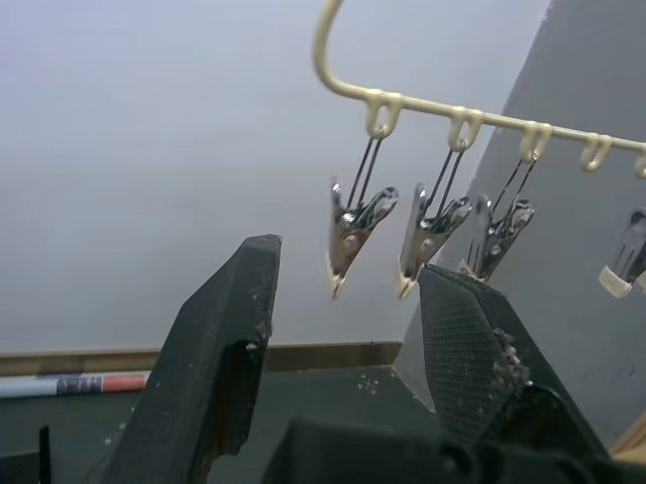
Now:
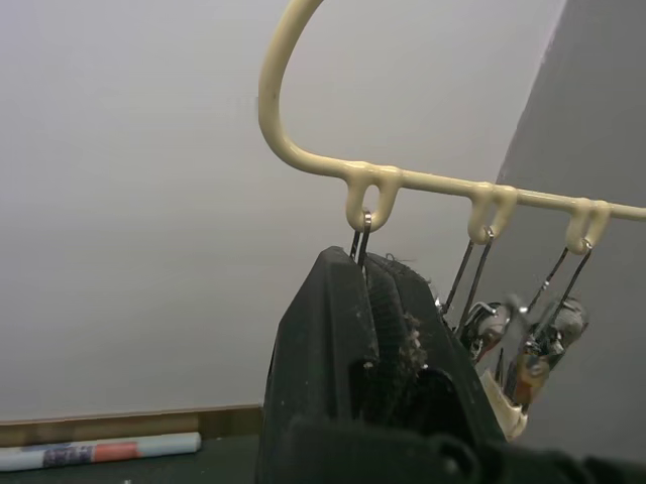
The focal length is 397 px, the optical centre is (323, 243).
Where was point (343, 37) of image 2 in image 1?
out of view
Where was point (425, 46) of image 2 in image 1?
out of view
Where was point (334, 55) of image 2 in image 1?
out of view
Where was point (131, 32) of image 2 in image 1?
out of view
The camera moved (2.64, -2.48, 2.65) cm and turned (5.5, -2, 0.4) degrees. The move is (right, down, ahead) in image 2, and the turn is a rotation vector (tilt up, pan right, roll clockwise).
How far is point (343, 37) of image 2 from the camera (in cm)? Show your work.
Same point in image 1: out of view, so can't triangulate
Depth: about 48.7 cm
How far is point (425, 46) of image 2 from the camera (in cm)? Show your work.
Same point in image 1: out of view, so can't triangulate
Depth: about 52.4 cm
